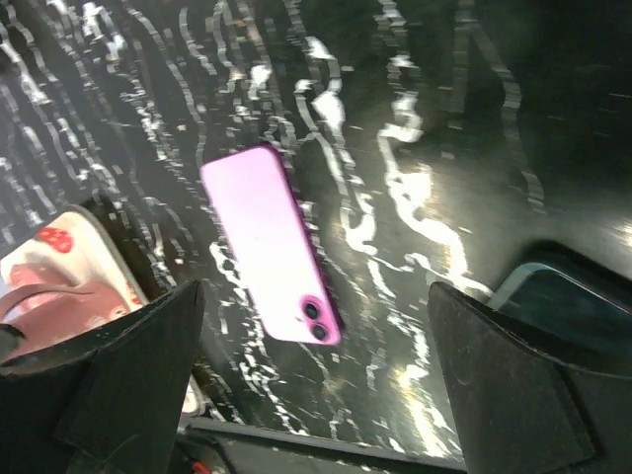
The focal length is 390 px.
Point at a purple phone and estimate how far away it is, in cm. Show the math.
Pixel: (249, 190)
Edge pixels: (235, 154), (305, 342)
Span in the image = √((305 - 235)² + (342 - 154)²) = 201 px
Actual span ≈ 14.3 cm
Depth = focal length × actual span / span in the image = 390 × 14.3 / 201 = 27.7 cm
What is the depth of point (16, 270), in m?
0.52
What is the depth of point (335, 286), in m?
0.26
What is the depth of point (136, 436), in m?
0.09
